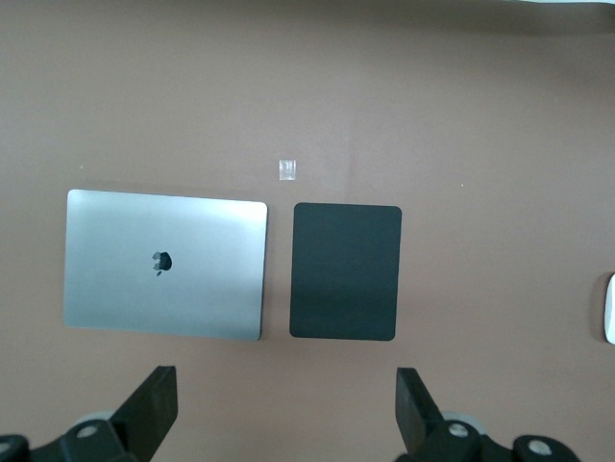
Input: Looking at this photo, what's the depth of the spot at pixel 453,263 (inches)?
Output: 22.3
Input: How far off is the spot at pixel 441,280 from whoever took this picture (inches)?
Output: 22.4
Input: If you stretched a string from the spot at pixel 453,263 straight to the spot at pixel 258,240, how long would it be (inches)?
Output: 11.7
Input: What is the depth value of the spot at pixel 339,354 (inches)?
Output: 22.8
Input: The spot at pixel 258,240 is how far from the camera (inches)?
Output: 22.1
